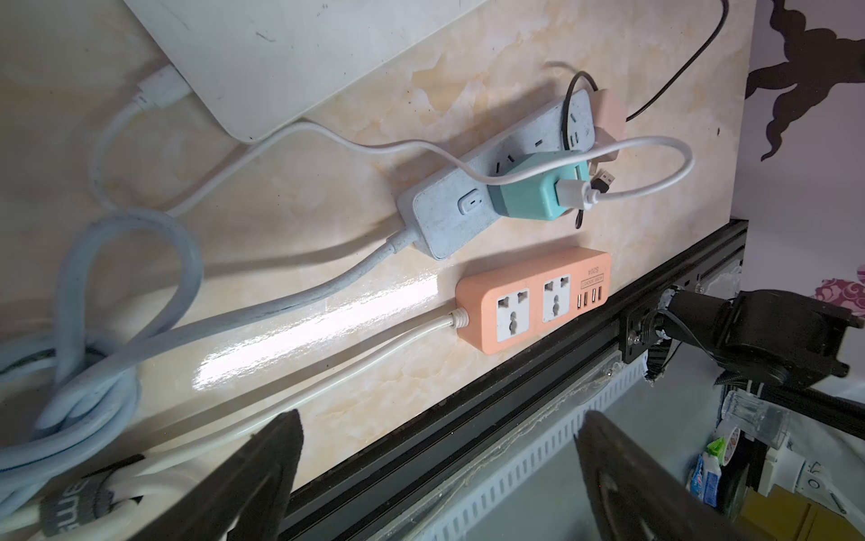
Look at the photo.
depth to the white laptop at pixel 280,46: 5.5 in
the white laptop at pixel 280,46 side relative to gripper (left/right): Left
hand-cam up/down offset from the gripper axis to the white laptop at pixel 280,46: Up: 4.2 in
